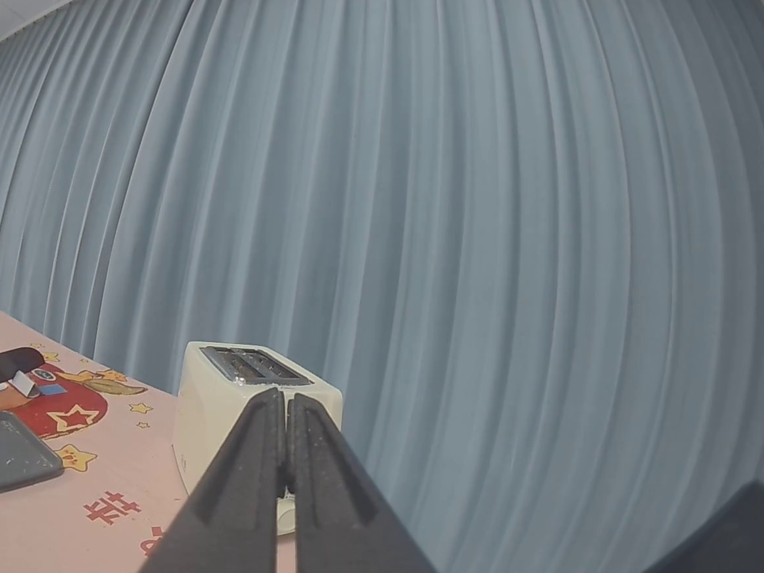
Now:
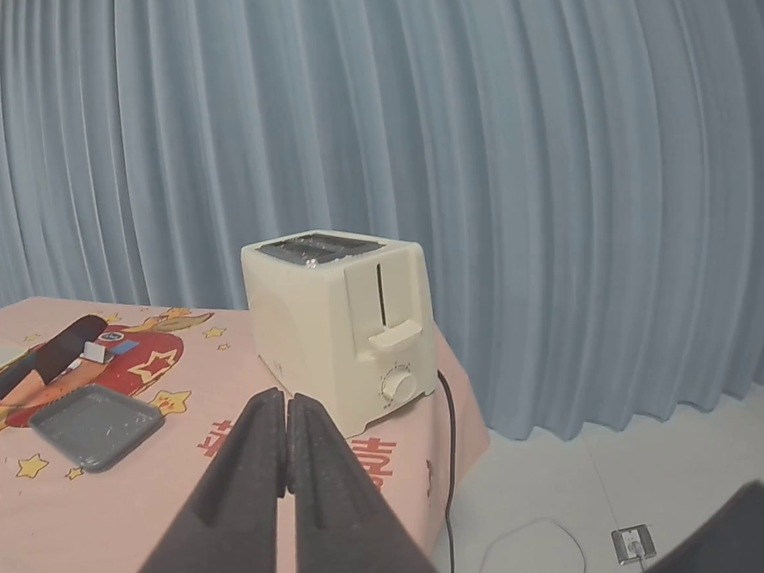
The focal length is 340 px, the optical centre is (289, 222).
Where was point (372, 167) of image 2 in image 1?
[343, 297]
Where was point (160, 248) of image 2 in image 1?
[122, 306]
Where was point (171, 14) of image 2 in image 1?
[210, 98]
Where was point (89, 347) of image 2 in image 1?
[20, 376]
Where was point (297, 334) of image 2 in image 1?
[207, 439]
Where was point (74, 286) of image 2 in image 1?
[30, 309]
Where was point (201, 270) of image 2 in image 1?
[153, 340]
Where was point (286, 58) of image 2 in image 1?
[296, 173]
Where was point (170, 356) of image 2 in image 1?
[91, 415]
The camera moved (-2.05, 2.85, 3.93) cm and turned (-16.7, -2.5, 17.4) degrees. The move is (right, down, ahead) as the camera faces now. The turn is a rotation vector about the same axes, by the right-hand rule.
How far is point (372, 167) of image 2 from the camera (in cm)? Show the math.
Same point in image 1: (343, 297)
Lens distortion: small
Corrected for the turn = (343, 297) rotated by (16.7, 2.5, -17.4) degrees = (362, 177)
Shift in x = 362 - 372 = -10 px
Pixels from centre = 362 - 289 = 73 px
Depth = (focal length · move right - pixels from centre · move ahead) / shift = (340 · (-2.05) - 73 · 3.93) / (-10) = (-697 - 286.89) / (-10) = -983.89 / (-10) = 98.4 cm
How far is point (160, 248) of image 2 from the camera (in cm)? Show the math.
Same point in image 1: (122, 306)
Lens distortion: too large to triangulate
Depth ≈ 132.3 cm
